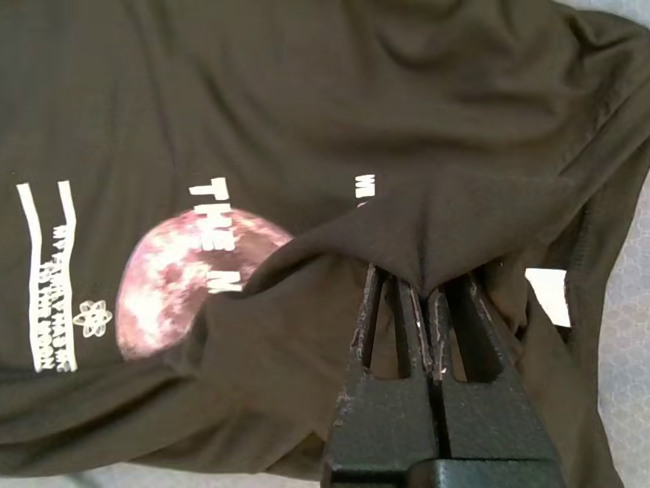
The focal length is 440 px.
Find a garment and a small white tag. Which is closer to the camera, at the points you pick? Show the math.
Garment: at (177, 134), depth ≈ 22.5 cm
Small white tag: at (547, 278), depth ≈ 18.9 cm
Depths: 18.9 < 22.5
Closer: small white tag
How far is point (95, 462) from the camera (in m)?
0.244
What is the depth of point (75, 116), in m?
0.253
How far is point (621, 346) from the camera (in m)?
0.214
